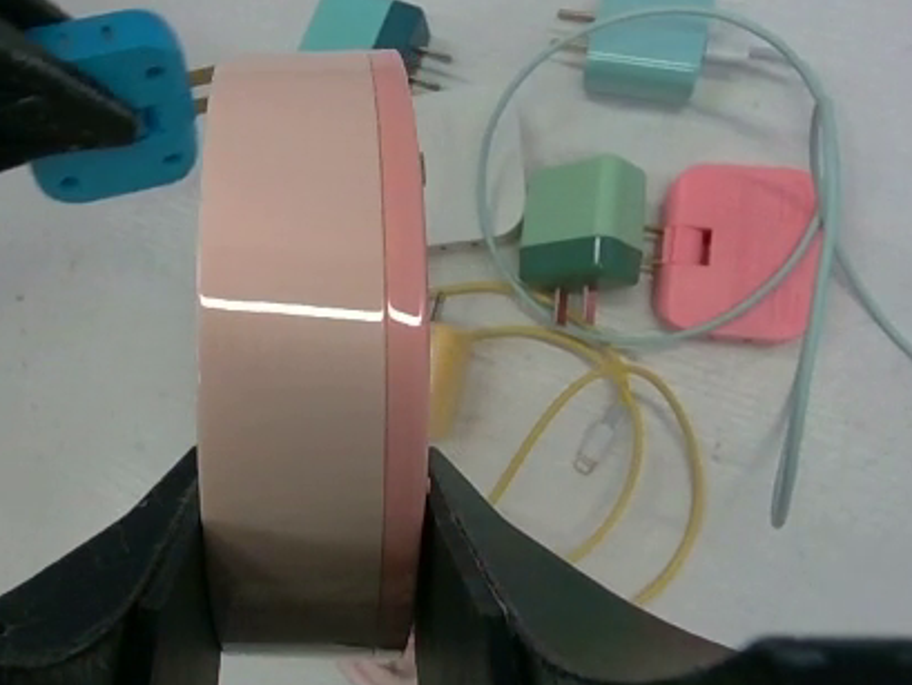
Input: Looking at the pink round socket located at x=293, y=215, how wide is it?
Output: 27 mm
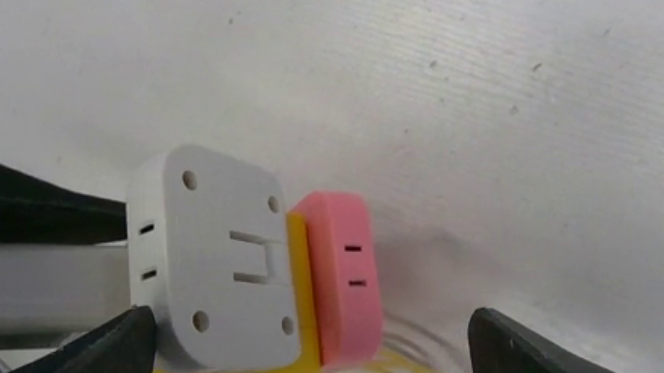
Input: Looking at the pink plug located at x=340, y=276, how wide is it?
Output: 23 mm
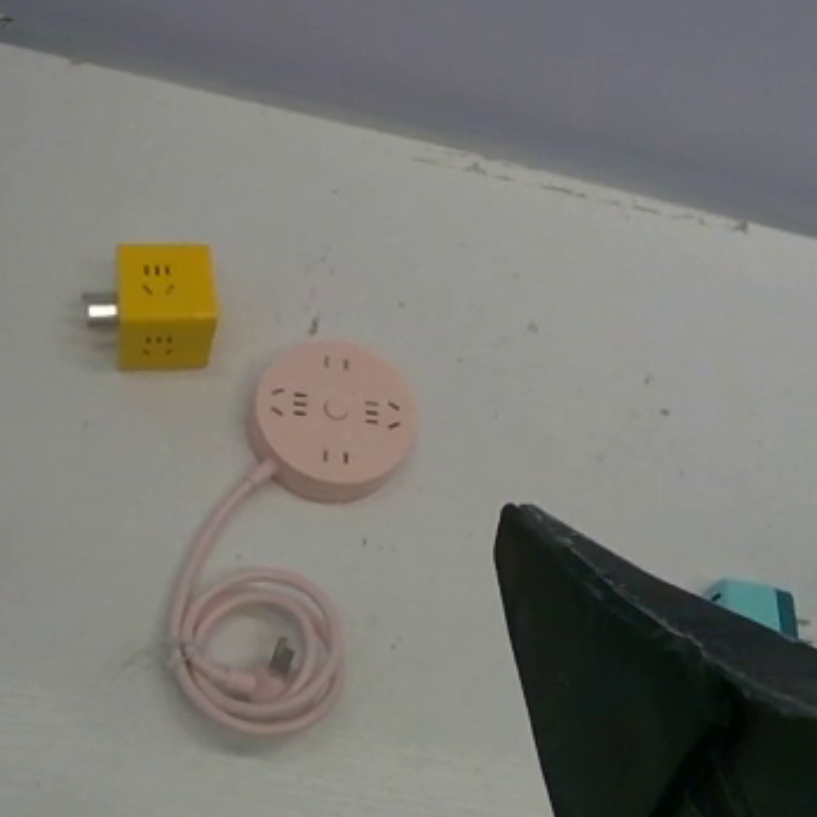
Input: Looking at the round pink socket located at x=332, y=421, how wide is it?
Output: 102 mm
